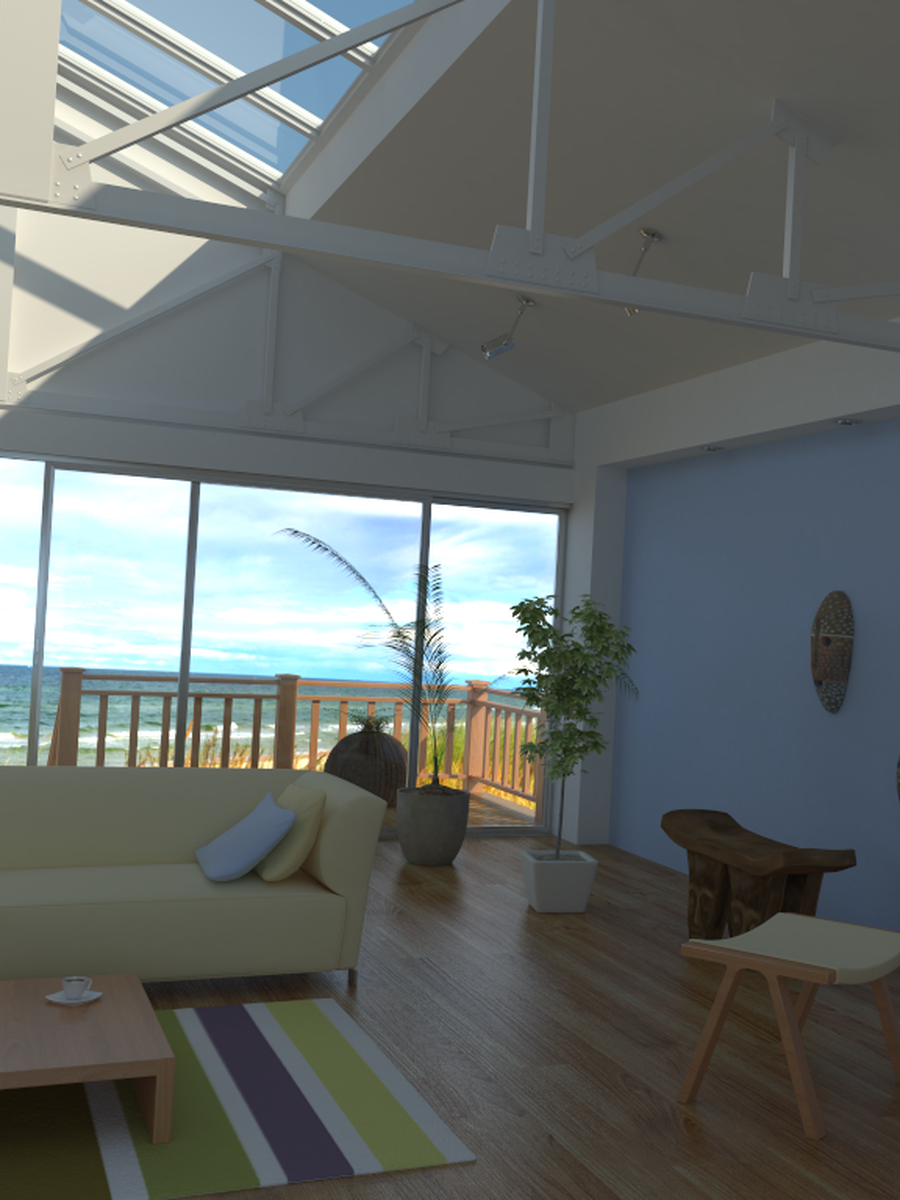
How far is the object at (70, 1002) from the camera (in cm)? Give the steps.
Endpoints: (45, 998), (102, 996)
Actual size ≈ 14.8 cm
Size in the image = √((102 − 45)² + (998 − 996)²) = 57 px
Focal length ≈ 1390 px
Distance from the camera = focal length × actual size / size in the image = 1390 × 14.8 / 57 = 360.9 cm
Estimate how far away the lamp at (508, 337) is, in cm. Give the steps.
Endpoints: (532, 300), (488, 359)
Actual size ≈ 36.8 cm
Size in the image = √((532 − 488)² + (359 − 300)²) = 74 px
Distance from the camera = focal length × actual size / size in the image = 1390 × 36.8 / 74 = 691.2 cm
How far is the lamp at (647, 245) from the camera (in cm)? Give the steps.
Endpoints: (654, 229), (626, 312)
Actual size ≈ 36.1 cm
Size in the image = √((654 − 626)² + (312 − 229)²) = 88 px
Distance from the camera = focal length × actual size / size in the image = 1390 × 36.1 / 88 = 570.2 cm
